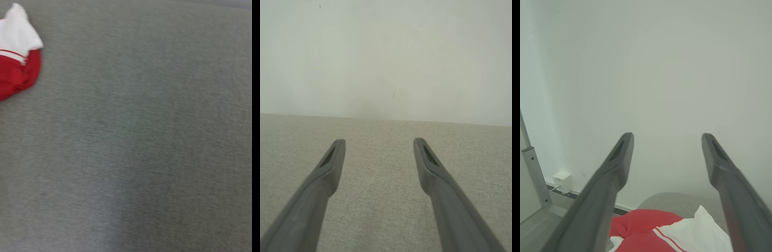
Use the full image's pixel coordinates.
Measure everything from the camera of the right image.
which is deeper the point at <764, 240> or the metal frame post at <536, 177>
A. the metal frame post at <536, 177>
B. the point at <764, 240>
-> A
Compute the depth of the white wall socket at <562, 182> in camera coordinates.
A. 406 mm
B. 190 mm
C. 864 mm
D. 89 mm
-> C
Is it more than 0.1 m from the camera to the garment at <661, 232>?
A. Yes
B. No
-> A
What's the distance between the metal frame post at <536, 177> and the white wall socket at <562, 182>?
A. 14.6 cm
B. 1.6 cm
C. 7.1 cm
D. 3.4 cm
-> A
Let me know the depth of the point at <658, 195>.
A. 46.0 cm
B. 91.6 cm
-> A
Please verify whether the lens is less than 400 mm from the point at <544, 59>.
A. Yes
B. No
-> B
